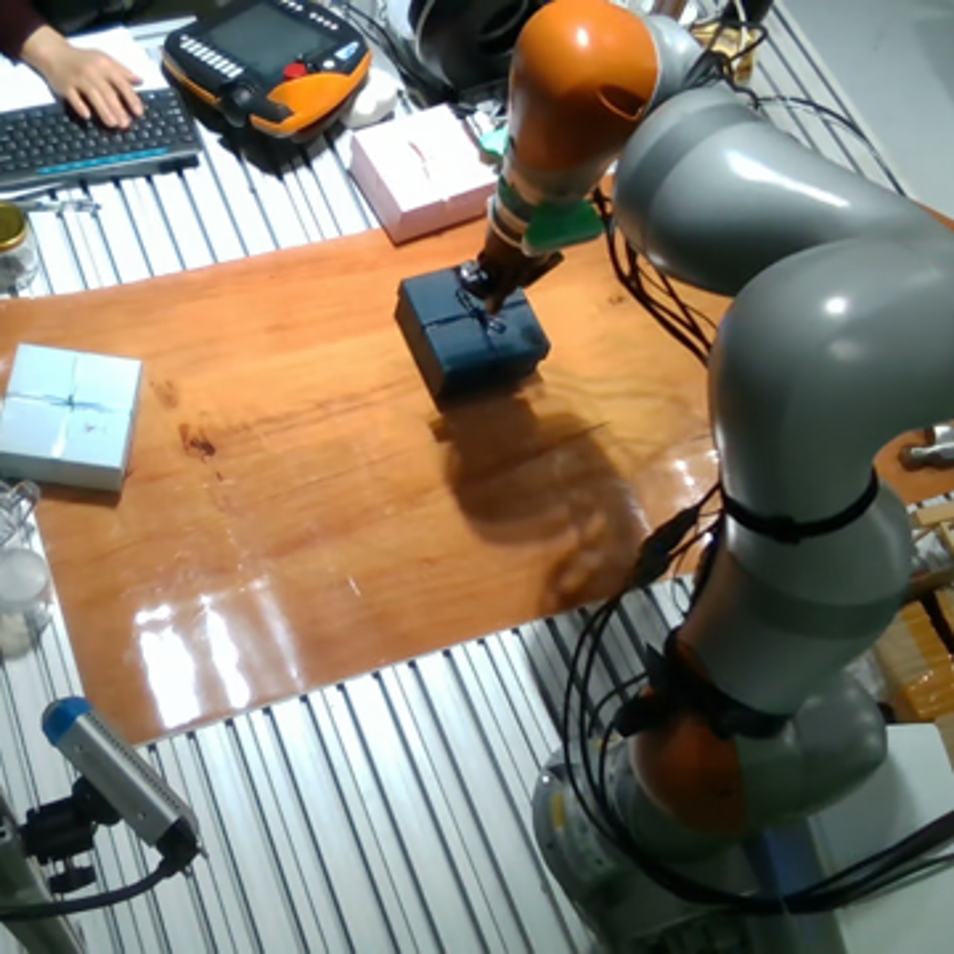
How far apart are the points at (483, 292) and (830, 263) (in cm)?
60.0
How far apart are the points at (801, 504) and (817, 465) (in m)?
0.04
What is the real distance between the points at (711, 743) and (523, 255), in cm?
55.6
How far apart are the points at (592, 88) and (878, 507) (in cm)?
42.1
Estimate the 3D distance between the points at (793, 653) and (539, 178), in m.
0.50
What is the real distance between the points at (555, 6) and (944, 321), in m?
0.45
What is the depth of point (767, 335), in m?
0.76
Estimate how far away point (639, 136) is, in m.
0.93
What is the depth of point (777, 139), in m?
0.88
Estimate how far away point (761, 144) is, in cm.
87.8
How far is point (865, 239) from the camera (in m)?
0.80
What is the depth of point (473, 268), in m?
1.32
